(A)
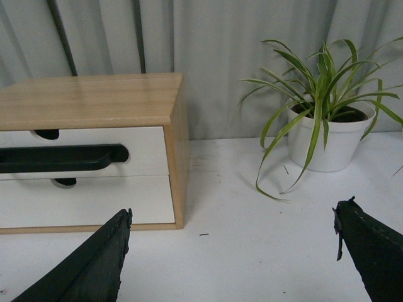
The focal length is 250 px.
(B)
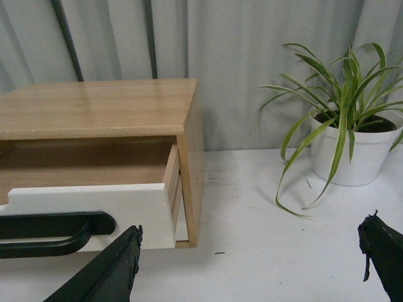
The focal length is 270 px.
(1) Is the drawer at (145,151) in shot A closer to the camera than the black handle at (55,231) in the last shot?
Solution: no
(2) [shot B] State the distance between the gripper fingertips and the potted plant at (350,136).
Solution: 42.9cm
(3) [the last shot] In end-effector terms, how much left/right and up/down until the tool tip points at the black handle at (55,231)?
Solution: 16.3cm left, 11.3cm down
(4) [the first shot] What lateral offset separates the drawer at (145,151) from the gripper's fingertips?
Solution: 8.7cm left
